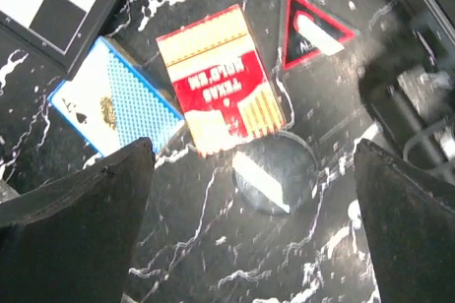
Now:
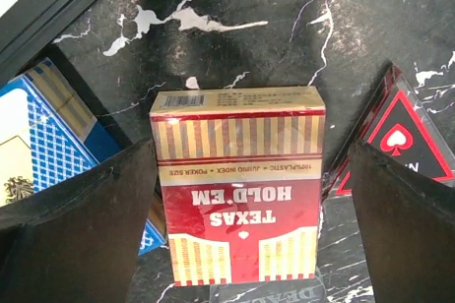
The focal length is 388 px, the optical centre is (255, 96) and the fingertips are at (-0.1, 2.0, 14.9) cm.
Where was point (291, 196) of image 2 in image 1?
[243, 65]
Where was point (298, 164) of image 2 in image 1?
[238, 42]
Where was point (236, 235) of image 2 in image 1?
[222, 103]
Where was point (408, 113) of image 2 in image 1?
[301, 3]
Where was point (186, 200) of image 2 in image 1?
[187, 86]
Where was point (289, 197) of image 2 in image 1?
[242, 66]
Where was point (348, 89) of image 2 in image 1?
[265, 5]
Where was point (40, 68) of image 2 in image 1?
[109, 37]
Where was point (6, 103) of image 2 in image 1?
[95, 54]
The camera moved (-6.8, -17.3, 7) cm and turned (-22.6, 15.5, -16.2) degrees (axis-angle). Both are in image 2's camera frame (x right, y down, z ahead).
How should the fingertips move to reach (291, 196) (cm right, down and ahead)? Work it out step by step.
In image 1: (243, 65)
Lens distortion: small
With the camera's turn undone = (243, 65) rotated by (22.6, -15.5, 16.2) degrees = (161, -127)
Shift in y = -127 - 196 = -323 px
Pixels from centre = -127 - 96 = -223 px
Depth = (focal length · move down - pixels from centre · move ahead) / shift = (388 · (-17.3) - (-223) · 7) / (-323) = (-6712.4 - (-1561)) / (-323) = -5151.4 / (-323) = 15.9 cm
Right of the camera = (x - centre x) · depth / focal length = (291 - 255) · 15.9 / 388 = 1.5 cm
Down from the camera = (y - centre y) · depth / focal length = (196 - 96) · 15.9 / 388 = 4.1 cm
From the fingertips = (right, down, depth) - fingertips = (1.5, 4.1, 15.9) - (-0.1, 2.0, 14.9) = (1.6, 2.1, 1.0) cm
Between the fingers? no
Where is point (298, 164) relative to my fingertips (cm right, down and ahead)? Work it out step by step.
In image 1: (238, 42)
Lens distortion: small
With the camera's turn undone = (238, 42) rotated by (22.6, -15.5, 16.2) degrees = (162, -159)
Shift in y = -159 - 164 = -323 px
Pixels from centre = -159 - 96 = -255 px
Depth = (focal length · move down - pixels from centre · move ahead) / shift = (388 · (-17.3) - (-255) · 7) / (-323) = (-6712.4 - (-1785)) / (-323) = -4927.4 / (-323) = 15.3 cm
Right of the camera = (x - centre x) · depth / focal length = (298 - 255) · 15.3 / 388 = 1.7 cm
Down from the camera = (y - centre y) · depth / focal length = (164 - 96) · 15.3 / 388 = 2.7 cm
From the fingertips = (right, down, depth) - fingertips = (1.7, 2.7, 15.3) - (-0.1, 2.0, 14.9) = (1.8, 0.7, 0.4) cm
Between the fingers? yes
